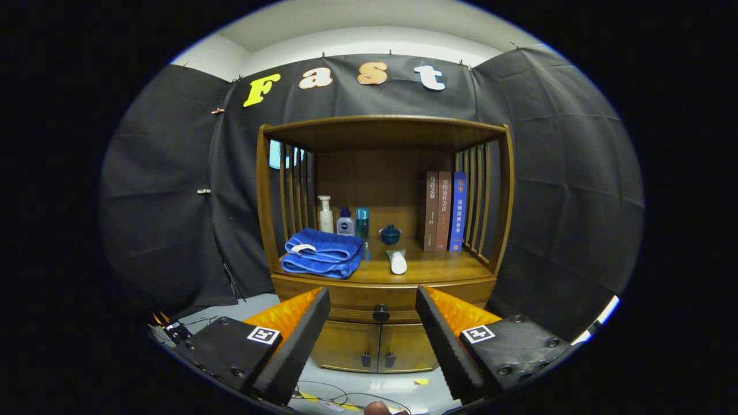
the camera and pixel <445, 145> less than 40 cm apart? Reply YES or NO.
NO
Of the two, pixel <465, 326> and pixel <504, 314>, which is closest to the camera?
pixel <465, 326>
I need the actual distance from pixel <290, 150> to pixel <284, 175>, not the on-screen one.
around 10.3 cm
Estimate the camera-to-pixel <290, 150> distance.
around 49.5 cm
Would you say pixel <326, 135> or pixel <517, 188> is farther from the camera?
pixel <517, 188>
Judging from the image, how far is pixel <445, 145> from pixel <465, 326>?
around 59.4 cm
